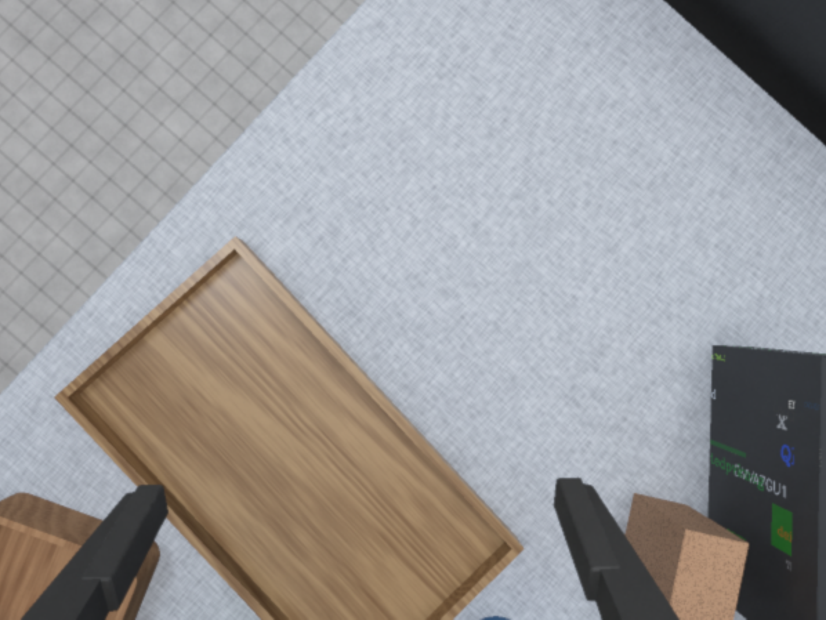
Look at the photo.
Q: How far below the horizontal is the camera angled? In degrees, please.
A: 87°
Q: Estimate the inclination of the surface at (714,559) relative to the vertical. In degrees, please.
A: 90°
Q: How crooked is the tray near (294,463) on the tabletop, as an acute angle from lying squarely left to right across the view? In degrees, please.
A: 47°
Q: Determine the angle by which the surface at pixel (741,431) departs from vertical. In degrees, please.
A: 0°
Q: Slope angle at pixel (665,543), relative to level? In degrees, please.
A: 90°
